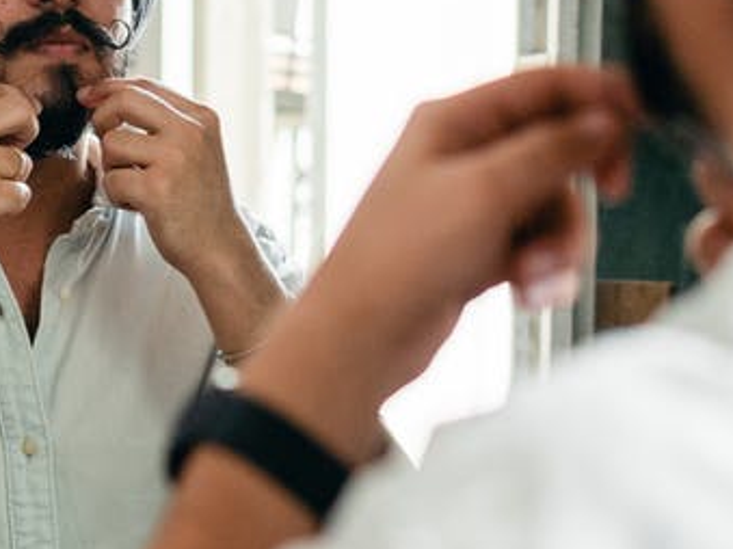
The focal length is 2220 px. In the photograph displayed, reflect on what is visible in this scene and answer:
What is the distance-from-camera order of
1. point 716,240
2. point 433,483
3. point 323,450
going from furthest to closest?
point 716,240
point 323,450
point 433,483

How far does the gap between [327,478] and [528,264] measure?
0.11 meters

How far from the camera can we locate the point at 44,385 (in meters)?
1.08

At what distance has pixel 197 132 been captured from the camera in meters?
1.10

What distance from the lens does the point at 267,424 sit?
62cm

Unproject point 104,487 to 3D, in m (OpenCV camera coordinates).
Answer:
(-0.13, 0.10, 1.07)

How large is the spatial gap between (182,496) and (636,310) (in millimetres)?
559

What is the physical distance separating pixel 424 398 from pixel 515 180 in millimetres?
452

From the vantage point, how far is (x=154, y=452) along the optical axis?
3.55 feet

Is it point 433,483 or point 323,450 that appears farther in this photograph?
point 323,450

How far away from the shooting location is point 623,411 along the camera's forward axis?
1.57ft

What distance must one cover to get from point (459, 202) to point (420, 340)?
43 mm

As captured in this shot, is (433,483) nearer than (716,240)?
Yes

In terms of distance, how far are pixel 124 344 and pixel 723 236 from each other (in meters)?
0.42

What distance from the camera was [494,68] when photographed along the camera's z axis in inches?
45.5

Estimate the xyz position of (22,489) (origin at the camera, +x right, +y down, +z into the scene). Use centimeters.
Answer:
(-17, 10, 107)

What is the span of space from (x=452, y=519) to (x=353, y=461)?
155mm

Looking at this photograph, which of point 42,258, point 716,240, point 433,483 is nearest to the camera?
point 433,483

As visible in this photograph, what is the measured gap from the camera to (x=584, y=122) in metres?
0.69

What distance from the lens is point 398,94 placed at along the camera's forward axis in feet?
3.71

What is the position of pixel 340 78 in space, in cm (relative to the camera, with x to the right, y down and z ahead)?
(-1, -10, 112)

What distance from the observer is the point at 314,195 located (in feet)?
3.66

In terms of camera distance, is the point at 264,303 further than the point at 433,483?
Yes
